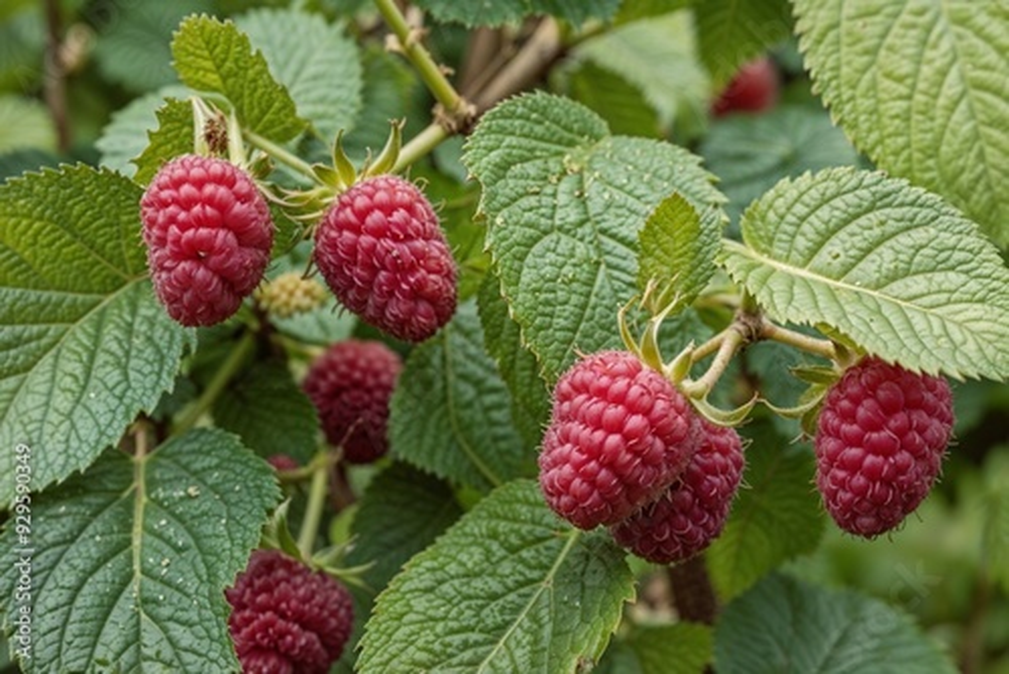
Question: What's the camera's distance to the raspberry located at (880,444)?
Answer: From the viewpoint of this photo, the raspberry located at (880,444) is 0.279 m away.

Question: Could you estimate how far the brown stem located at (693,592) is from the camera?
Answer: The photo places the brown stem located at (693,592) at a depth of 0.384 m.

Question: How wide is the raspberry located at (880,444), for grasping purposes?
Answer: For the raspberry located at (880,444), the width is 0.016 m.

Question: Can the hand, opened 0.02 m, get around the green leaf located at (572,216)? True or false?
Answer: False.

